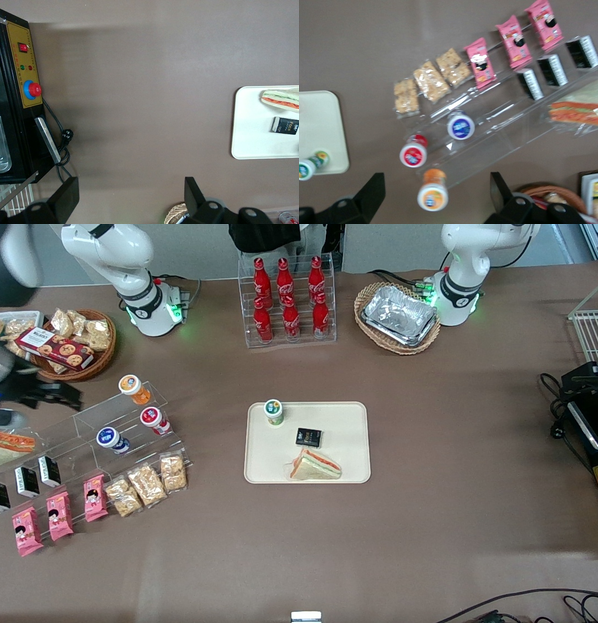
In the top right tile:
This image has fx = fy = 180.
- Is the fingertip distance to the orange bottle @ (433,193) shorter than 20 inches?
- Yes.
